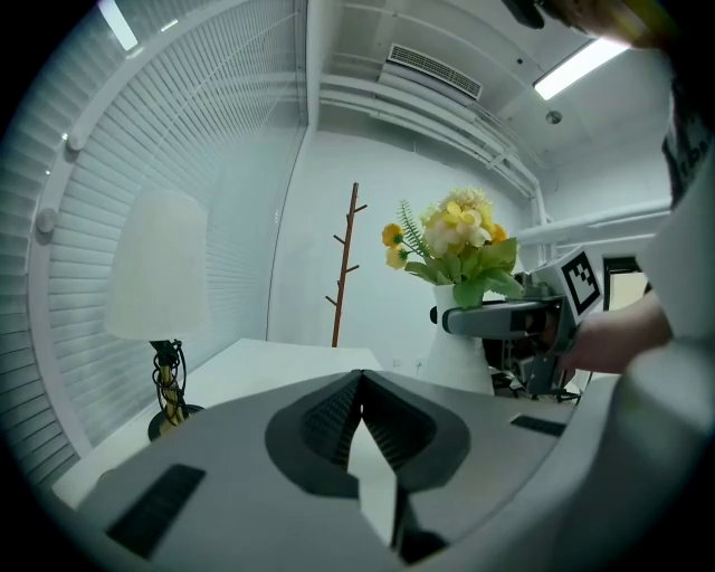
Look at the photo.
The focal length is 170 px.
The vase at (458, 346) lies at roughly 0.16 m from the camera.
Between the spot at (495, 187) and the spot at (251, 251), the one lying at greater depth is the spot at (495, 187).
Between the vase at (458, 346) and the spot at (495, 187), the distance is 2.99 m.
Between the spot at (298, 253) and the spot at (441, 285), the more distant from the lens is the spot at (298, 253).
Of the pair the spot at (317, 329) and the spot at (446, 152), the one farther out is the spot at (446, 152).
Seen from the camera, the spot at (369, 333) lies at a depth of 1.50 m.
